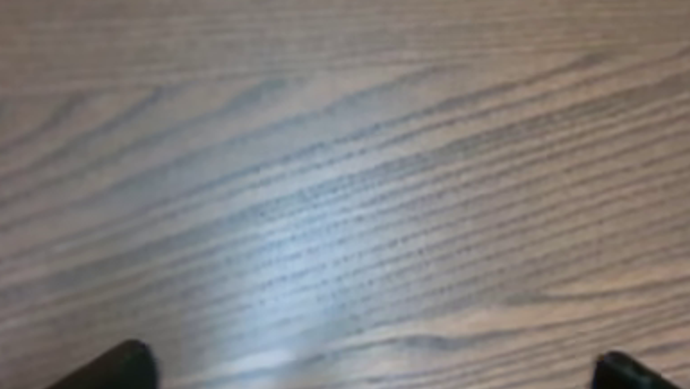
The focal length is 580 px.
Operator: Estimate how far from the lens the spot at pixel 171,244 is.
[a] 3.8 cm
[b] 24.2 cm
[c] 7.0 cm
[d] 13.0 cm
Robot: [b]
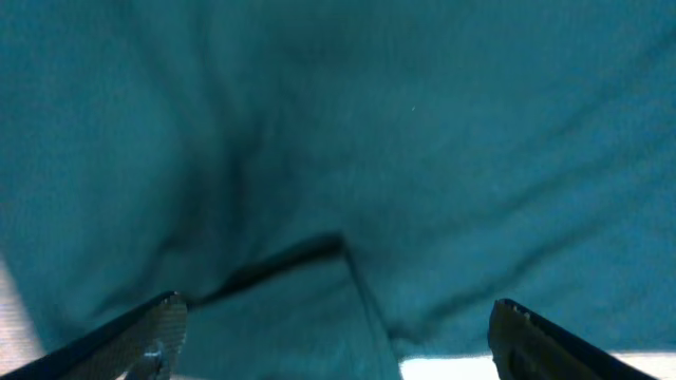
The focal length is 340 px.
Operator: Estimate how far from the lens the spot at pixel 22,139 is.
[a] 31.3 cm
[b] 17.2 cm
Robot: [b]
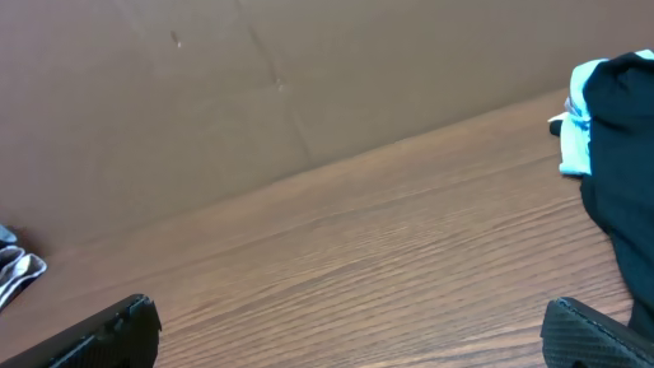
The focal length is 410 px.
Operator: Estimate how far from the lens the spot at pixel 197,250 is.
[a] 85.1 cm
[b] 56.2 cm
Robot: [b]
